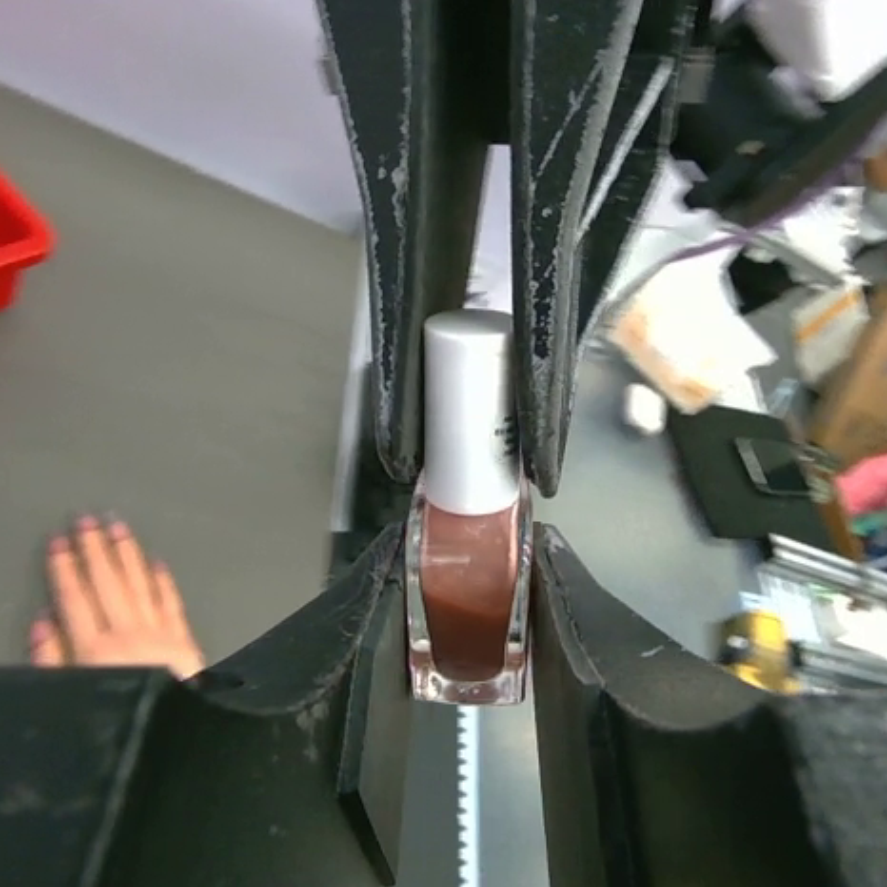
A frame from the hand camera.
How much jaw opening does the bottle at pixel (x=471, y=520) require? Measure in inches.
0.7 in.
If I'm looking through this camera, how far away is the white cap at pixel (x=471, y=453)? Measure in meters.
0.115 m.
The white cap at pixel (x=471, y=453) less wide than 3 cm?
Yes.
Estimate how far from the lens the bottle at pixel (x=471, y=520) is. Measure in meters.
0.118 m.
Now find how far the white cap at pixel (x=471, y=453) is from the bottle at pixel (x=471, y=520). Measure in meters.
0.011 m.
